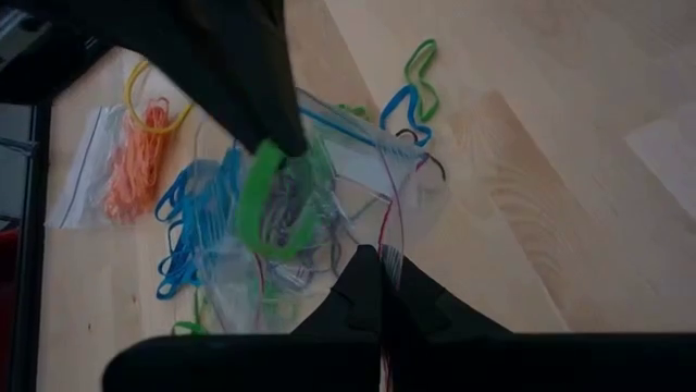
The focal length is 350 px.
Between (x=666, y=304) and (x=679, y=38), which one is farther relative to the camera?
(x=679, y=38)

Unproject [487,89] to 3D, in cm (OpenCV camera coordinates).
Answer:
(10.5, -8.3, 26.7)

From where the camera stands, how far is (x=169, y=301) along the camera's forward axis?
0.341m

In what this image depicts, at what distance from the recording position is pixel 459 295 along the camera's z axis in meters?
0.235

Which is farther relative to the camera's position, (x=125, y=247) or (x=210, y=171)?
(x=125, y=247)

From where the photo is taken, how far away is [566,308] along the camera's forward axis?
0.208 metres

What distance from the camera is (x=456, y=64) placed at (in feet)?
0.933

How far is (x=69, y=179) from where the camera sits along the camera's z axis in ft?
1.510

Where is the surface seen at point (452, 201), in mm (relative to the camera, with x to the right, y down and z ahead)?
(74, 2, 254)

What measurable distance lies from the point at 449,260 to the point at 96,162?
0.441m

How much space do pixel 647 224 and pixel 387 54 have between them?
0.757 feet

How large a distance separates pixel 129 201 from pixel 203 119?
0.123 meters

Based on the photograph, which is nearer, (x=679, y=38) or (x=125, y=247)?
(x=679, y=38)

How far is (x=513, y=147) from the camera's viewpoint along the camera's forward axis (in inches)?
9.75

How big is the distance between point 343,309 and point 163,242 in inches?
14.16

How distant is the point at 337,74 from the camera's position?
0.334 meters

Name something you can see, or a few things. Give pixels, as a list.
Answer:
- green rubber band (266, 201)

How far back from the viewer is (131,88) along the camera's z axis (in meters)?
0.478
